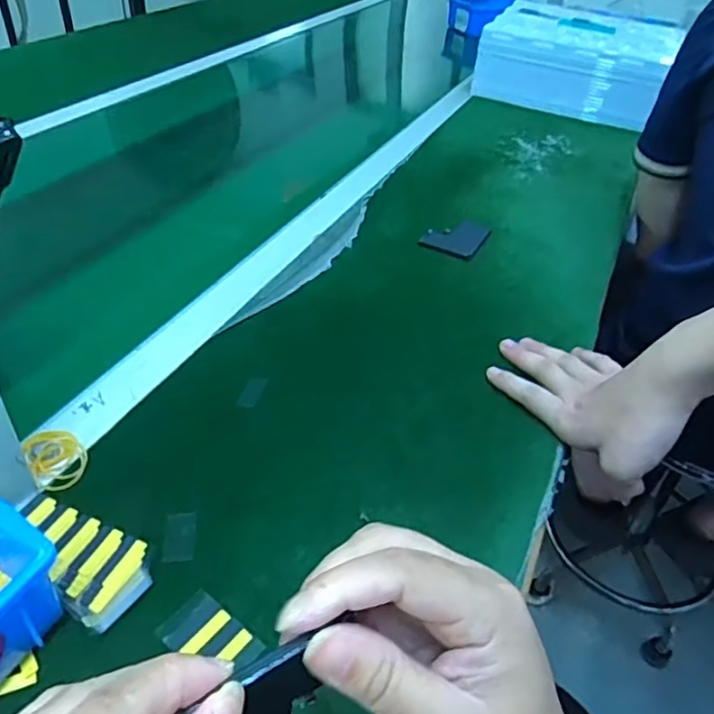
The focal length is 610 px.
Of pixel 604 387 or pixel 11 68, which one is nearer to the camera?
pixel 604 387

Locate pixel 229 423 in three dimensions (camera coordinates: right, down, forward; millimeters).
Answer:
(-94, 49, 448)

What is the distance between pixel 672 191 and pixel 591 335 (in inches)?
11.40

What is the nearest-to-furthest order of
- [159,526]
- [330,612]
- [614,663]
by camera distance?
1. [330,612]
2. [159,526]
3. [614,663]

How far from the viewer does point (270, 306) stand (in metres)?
0.549

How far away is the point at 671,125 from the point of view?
2.132 ft

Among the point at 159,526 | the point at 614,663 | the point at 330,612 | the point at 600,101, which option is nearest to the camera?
the point at 330,612

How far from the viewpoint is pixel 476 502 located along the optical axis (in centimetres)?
40.7

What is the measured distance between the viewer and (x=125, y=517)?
1.236 feet

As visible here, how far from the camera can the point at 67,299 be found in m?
0.559

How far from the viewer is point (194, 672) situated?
0.169 meters

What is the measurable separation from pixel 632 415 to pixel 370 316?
24.0cm

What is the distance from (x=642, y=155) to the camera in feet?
2.300

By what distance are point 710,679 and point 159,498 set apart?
117.3 cm

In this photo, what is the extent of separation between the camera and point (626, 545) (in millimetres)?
1139

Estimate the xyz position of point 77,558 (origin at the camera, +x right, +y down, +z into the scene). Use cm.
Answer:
(-15.7, 11.3, 34.3)

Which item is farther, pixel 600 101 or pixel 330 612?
pixel 600 101

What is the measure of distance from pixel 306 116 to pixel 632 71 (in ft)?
3.442

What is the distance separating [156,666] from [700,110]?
2.225ft

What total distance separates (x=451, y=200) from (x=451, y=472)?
0.419 m

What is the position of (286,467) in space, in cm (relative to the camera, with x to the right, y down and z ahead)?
(-4.9, 7.6, 42.0)

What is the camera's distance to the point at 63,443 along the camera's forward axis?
413 mm

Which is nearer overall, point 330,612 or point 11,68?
point 330,612
